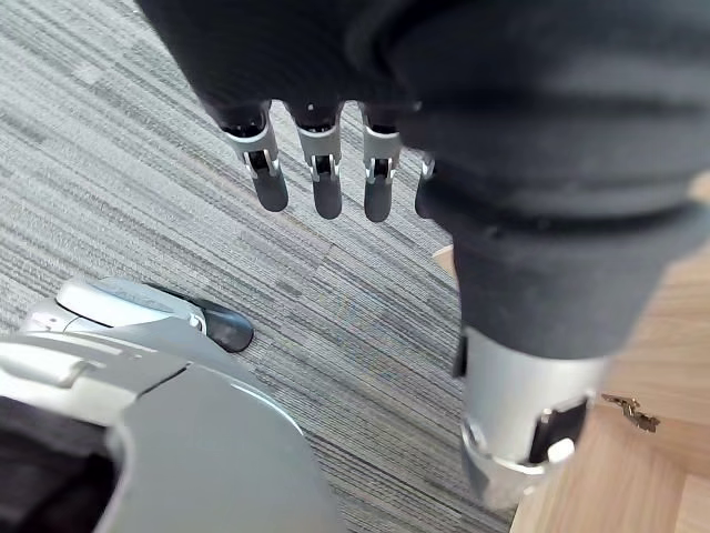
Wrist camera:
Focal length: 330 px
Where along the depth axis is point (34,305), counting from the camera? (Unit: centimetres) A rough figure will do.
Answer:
~48 cm.
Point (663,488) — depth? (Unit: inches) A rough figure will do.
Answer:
~29 in.
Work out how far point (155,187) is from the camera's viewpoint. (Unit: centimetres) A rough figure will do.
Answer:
~56 cm.
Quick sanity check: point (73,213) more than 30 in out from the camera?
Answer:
No.
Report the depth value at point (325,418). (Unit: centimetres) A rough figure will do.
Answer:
~59 cm.
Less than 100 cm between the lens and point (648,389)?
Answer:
Yes.
